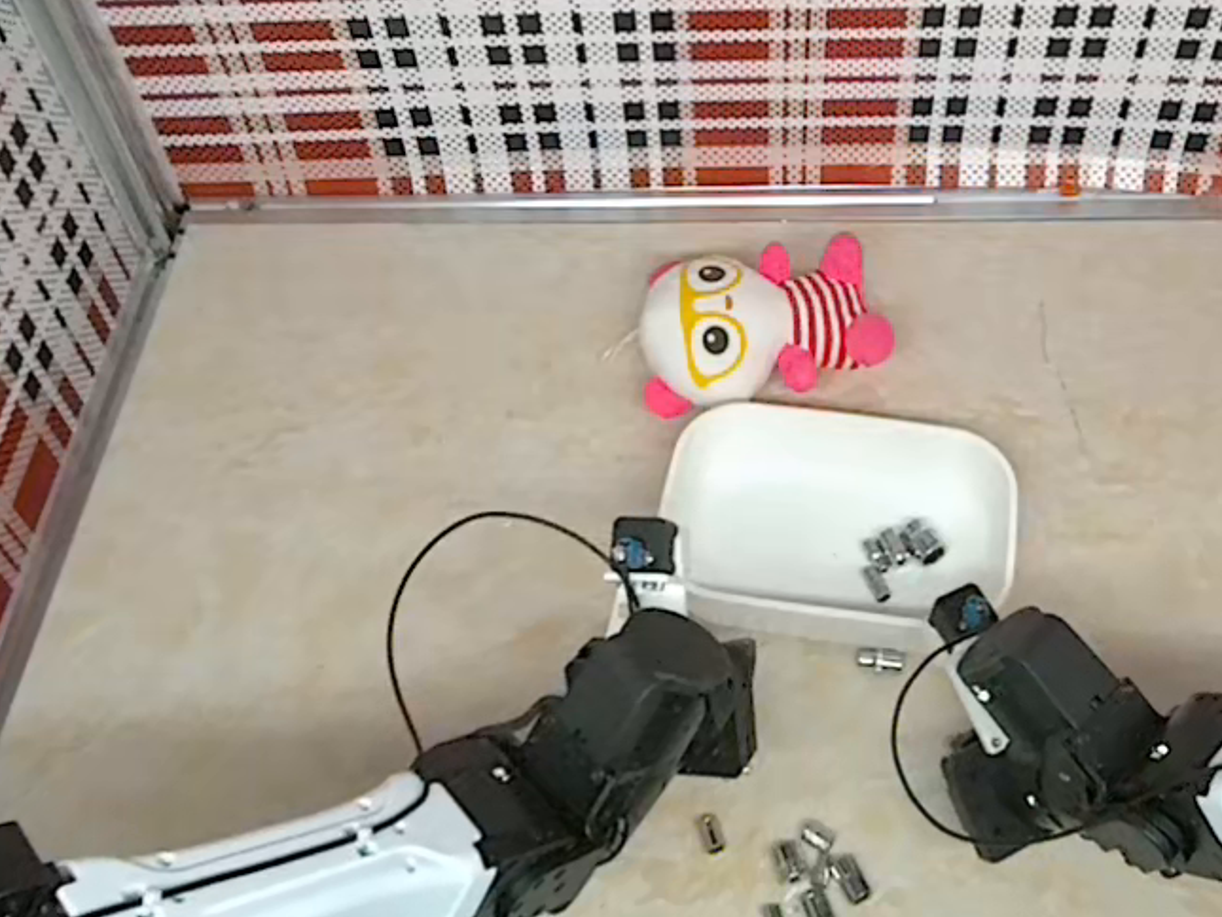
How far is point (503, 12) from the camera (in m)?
1.14
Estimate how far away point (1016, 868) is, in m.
0.87
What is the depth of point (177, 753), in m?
0.92
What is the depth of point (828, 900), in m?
0.85
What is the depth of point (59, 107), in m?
1.13
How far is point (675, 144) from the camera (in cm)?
127.0
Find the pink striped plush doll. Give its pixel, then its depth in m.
(715, 328), 1.054 m
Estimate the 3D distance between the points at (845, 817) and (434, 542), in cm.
34.9
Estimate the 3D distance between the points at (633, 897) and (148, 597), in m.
0.41
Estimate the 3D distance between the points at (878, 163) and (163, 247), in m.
0.65
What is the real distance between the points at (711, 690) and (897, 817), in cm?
29.3
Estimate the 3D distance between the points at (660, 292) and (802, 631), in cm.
29.3
